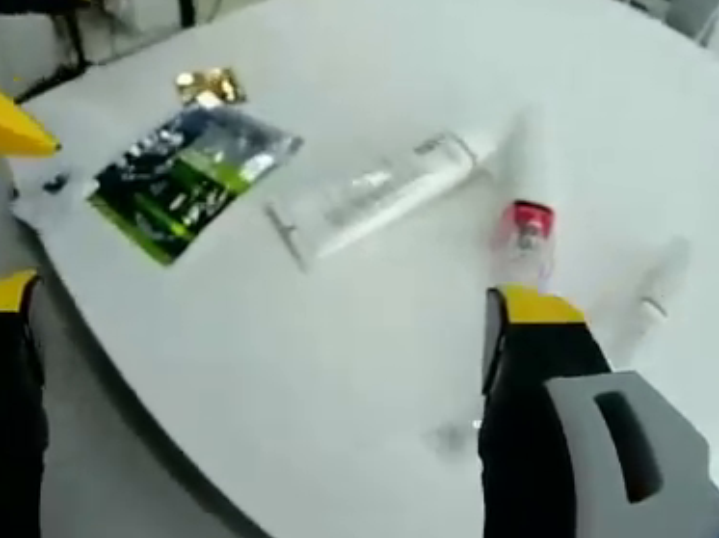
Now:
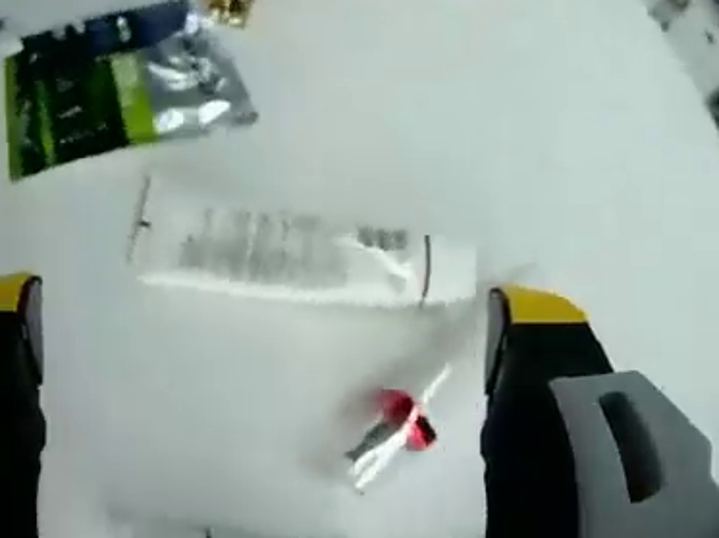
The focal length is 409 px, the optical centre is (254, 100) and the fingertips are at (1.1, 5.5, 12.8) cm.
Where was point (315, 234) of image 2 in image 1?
[393, 165]
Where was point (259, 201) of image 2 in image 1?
[343, 178]
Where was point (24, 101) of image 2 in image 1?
[133, 214]
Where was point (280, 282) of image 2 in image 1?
[397, 198]
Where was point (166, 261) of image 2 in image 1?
[325, 234]
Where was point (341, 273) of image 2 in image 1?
[424, 172]
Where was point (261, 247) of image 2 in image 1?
[370, 188]
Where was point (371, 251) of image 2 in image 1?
[429, 154]
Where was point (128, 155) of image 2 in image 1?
[240, 202]
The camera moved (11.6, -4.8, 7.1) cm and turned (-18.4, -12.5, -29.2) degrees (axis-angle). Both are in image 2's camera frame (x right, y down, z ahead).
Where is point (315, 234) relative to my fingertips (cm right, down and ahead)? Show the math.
In image 1: (393, 165)
Lens distortion: small
With the camera's turn undone = (393, 165) rotated by (18.4, 12.5, 29.2) degrees = (472, 125)
Shift in x = 472 - 315 = 157 px
Pixels from centre = 472 - 254 = 218 px
Depth = (focal length * move right - pixels from centre * move ahead) / shift = (409 * 11.6 - 218 * 7.1) / 157 = (4744.4 - 1547.8) / 157 = 3196.6 / 157 = 20.4 cm
Right of the camera ~ 3.1 cm
Down from the camera ~ 7.0 cm
Offset = (right, down, depth) - fingertips = (3.1, 7.0, 20.4) - (1.1, 5.5, 12.8) = (2.0, 1.5, 7.6) cm
Would closing now pinch that exact spot? no
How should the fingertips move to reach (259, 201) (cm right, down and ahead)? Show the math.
In image 1: (343, 178)
Lens distortion: small
With the camera's turn undone = (343, 178) rotated by (18.4, 12.5, 29.2) degrees = (416, 109)
Shift in x = 416 - 259 = 157 px
Pixels from centre = 416 - 254 = 162 px
Depth = (focal length * move right - pixels from centre * move ahead) / shift = (409 * 11.6 - 162 * 7.1) / 157 = (4744.4 - 1150.2) / 157 = 3594.2 / 157 = 22.9 cm
Right of the camera = (x - centre x) * depth / focal length = (259 - 254) * 22.9 / 409 = 0.3 cm
Down from the camera = (y - centre y) * depth / focal length = (201 - 100) * 22.9 / 409 = 5.7 cm
Offset = (right, down, depth) - fingertips = (0.3, 5.7, 22.9) - (1.1, 5.5, 12.8) = (-0.8, 0.2, 10.1) cm
Would closing now pinch that exact spot? no
